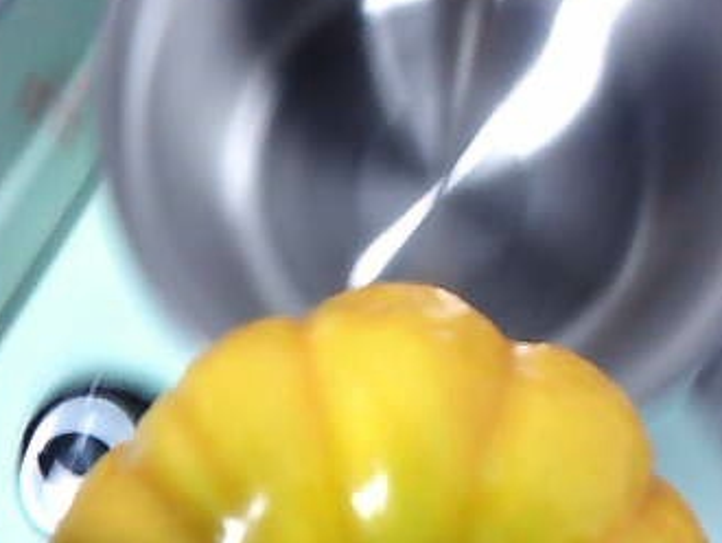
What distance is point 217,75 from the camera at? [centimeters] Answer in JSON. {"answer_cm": 25.6}
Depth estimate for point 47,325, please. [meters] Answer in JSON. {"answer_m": 0.302}
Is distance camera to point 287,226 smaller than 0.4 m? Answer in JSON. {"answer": true}
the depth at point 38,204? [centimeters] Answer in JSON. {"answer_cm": 28.8}
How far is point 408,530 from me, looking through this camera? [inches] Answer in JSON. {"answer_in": 3.7}
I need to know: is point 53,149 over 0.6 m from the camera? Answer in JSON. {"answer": false}
